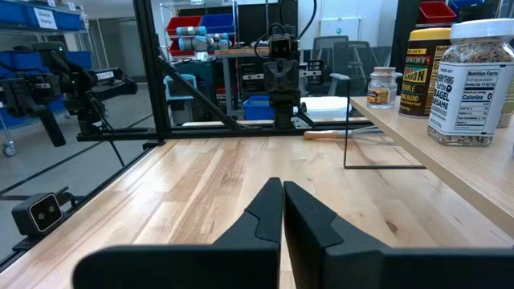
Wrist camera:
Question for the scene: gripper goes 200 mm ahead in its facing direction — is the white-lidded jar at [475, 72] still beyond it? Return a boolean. False
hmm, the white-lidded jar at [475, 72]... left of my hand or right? The white-lidded jar at [475, 72] is positioned to the gripper's right.
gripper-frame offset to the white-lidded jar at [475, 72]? The fingertips will meet the white-lidded jar at [475, 72] after a gripper-frame move of 17.3 cm to the right, 3.8 cm up and 13.1 cm forward.
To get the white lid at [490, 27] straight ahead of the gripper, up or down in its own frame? In the gripper's frame, the vertical direction toward the white lid at [490, 27] is up.
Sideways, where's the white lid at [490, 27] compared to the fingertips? For the fingers to line up with the white lid at [490, 27], the hand should shift 17.4 cm to the right.
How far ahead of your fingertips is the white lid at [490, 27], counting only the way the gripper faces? Ignoring sideways offset, the white lid at [490, 27] is ahead of the fingertips along the tool axis by 13.0 cm.
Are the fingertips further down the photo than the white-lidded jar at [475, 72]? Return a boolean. True.
